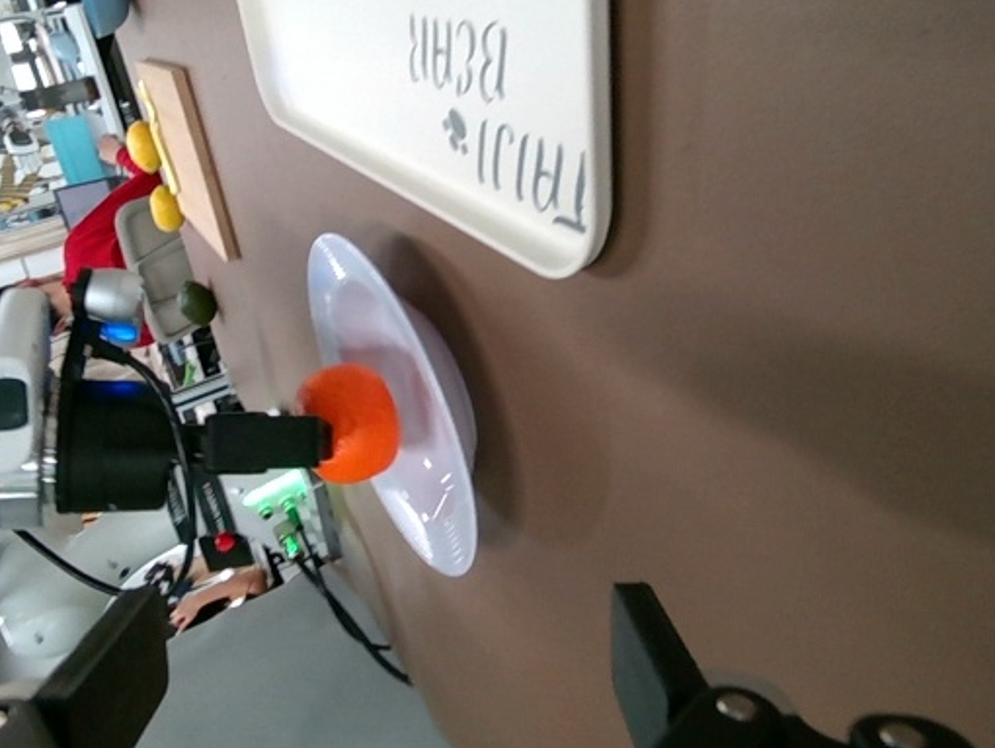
Sideways adjustment for the orange located at 352,422 (inches)? 1.6 inches left.
Sideways adjustment for the plate located at 430,493 (inches)? 0.3 inches right.
Along the line the hand is pointing, how far ahead of the fingertips does the orange located at 352,422 lie (inches)? Approx. 11.5 inches.
How far must I push the gripper forward so the fingertips line up with the plate located at 430,493 (inches)? Approx. 12.3 inches.
